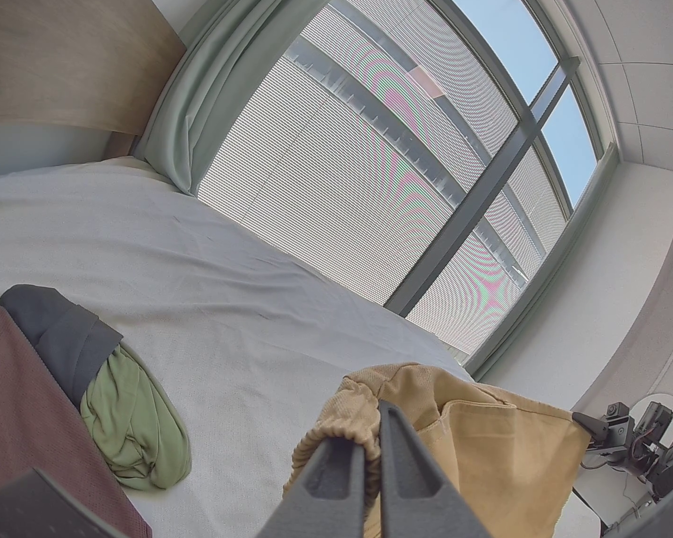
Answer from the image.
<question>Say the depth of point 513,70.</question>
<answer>1.12 m</answer>
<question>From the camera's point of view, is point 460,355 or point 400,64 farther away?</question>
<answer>point 460,355</answer>
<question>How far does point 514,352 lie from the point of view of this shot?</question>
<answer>1.63 m</answer>
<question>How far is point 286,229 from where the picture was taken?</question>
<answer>1.20 m</answer>
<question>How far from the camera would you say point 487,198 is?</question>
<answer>1.30 m</answer>
